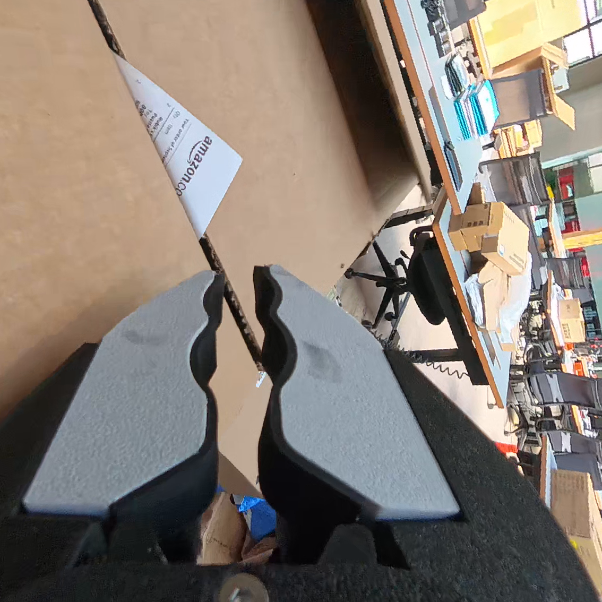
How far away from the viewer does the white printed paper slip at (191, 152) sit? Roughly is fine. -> 18 cm
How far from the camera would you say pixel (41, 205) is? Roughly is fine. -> 12 cm
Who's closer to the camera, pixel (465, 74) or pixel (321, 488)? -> Pixel (321, 488)
